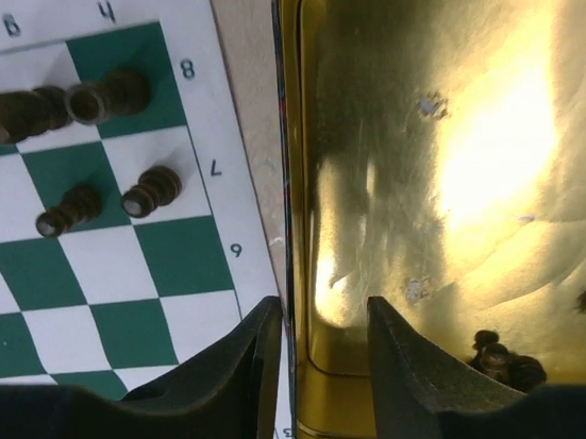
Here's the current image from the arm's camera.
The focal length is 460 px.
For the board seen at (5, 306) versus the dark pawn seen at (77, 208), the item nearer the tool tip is the dark pawn.
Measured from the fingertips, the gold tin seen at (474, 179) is 0.08 metres away.
